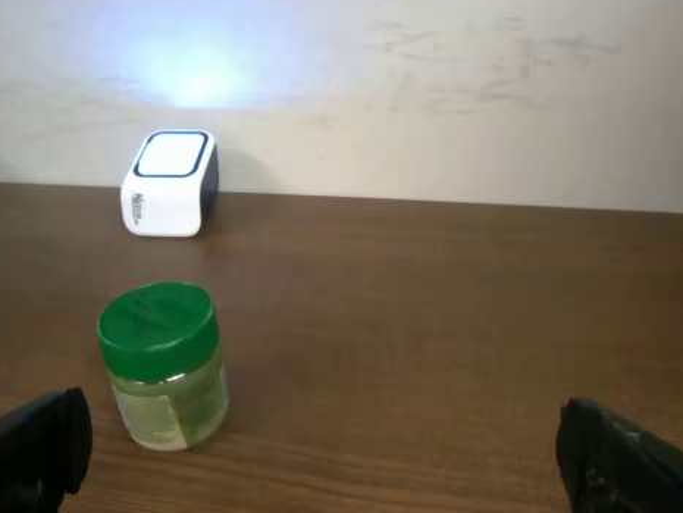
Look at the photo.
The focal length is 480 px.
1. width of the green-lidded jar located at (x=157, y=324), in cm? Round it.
Somewhere near 6 cm.
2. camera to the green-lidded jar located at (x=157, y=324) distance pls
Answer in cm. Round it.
That's 26 cm.
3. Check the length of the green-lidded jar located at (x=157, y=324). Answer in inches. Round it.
Roughly 4 in.
